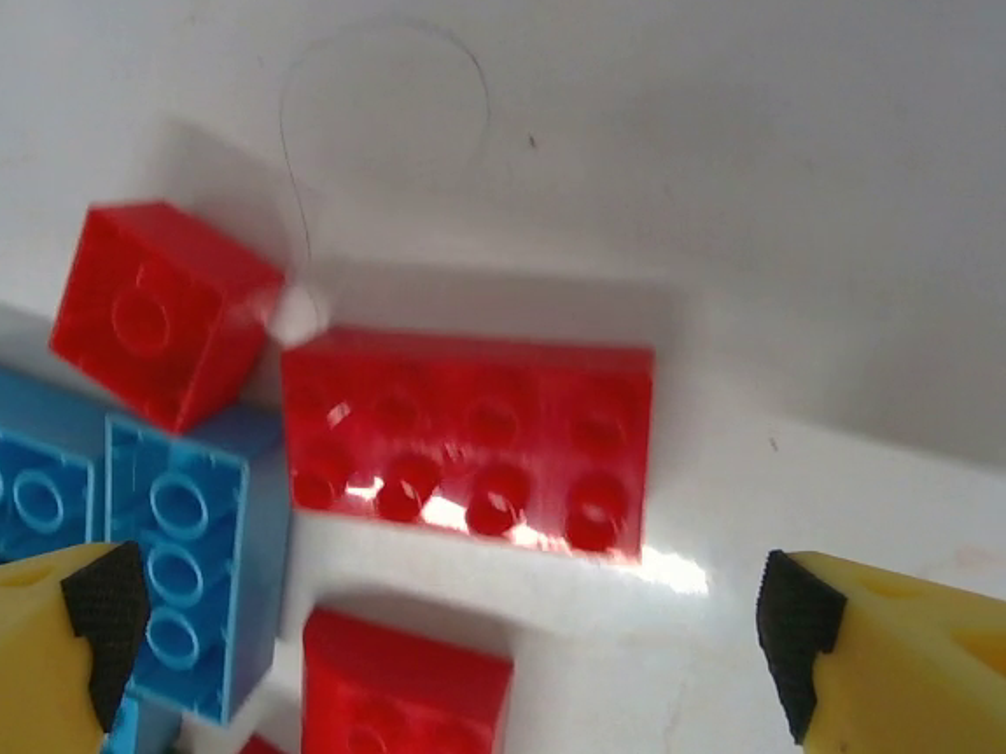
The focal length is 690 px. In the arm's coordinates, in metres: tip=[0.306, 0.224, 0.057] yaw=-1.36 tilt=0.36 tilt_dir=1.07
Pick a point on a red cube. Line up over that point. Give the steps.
Red cube: pixel (506, 439)
Spot straight below the gripper: (488, 508)
Gap right in the picture: about 0.003 m
Gap up in the picture: about 0.012 m
Picture right, in the arm's axes = (cos(yaw), sin(yaw)) = (cos(-1.36), sin(-1.36)) = (0.209, -0.978)
Picture up, in the arm's axes = (-sin(yaw), cos(yaw)) = (0.978, 0.209)
Move = gap right * picture right + gap up * picture up = 0.003 * (0.209, -0.978) + 0.012 * (0.978, 0.209) = (0.012, 0.000) m
Goal = tip + move = (0.306, 0.224) + (0.012, 0.000) = (0.318, 0.224) m
Distance to move = sqrt(0.012^2 + 0.000^2) = 0.012 m
Already lined up (within 0.02 m)? 0.012 < 0.02, so yes
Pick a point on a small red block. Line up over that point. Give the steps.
Small red block: pixel (168, 303)
Spot straight below the gripper: (488, 508)
Gap right in the picture: about -0.058 m
Gap up in the picture: about 0.032 m
Picture right, in the arm's axes = (cos(yaw), sin(yaw)) = (cos(-1.36), sin(-1.36)) = (0.209, -0.978)
Picture up, in the arm's axes = (-sin(yaw), cos(yaw)) = (0.978, 0.209)
Move = gap right * picture right + gap up * picture up = -0.058 * (0.209, -0.978) + 0.032 * (0.978, 0.209) = (0.019, 0.063) m
Goal = tip + move = (0.306, 0.224) + (0.019, 0.063) = (0.325, 0.287) m
Distance to move = sqrt(0.019^2 + 0.063^2) = 0.066 m
Already lined up (within 0.02 m)? 0.066 >= 0.02, so no
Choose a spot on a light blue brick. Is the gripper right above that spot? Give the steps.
Light blue brick: pixel (203, 495)
Spot straight below the gripper: (488, 508)
Gap right in the picture: about -0.054 m
Gap up in the picture: about -0.005 m
Picture right, in the arm's axes = (cos(yaw), sin(yaw)) = (cos(-1.36), sin(-1.36)) = (0.209, -0.978)
Picture up, in the arm's axes = (-sin(yaw), cos(yaw)) = (0.978, 0.209)
Move = gap right * picture right + gap up * picture up = -0.054 * (0.209, -0.978) + (-0.005) * (0.978, 0.209) = (-0.016, 0.052) m
Goal = tip + move = (0.306, 0.224) + (-0.016, 0.052) = (0.290, 0.276) m
Distance to move = sqrt((-0.016)^2 + 0.052^2) = 0.054 m
Lined up (within 0.02 m)? 0.054 >= 0.02, so no
